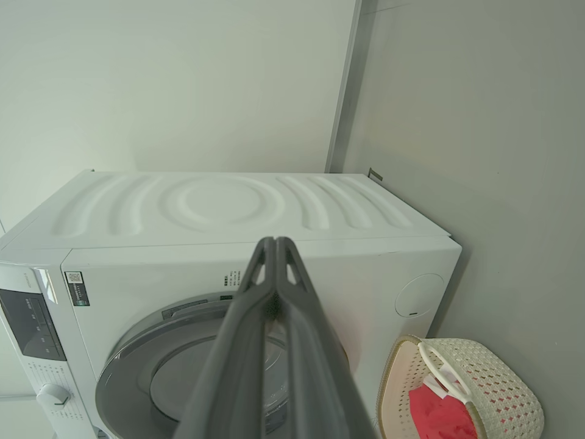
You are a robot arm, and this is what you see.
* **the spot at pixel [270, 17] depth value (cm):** 71.7
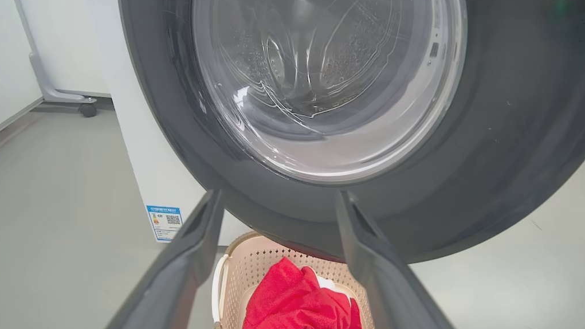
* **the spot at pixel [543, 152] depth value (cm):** 20.9
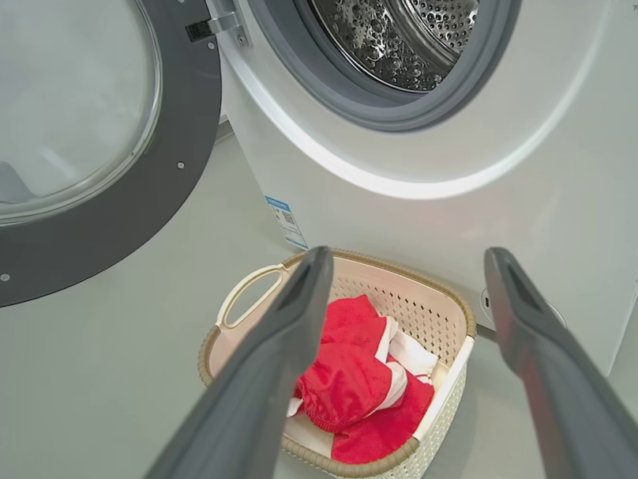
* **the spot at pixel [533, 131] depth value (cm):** 29.5
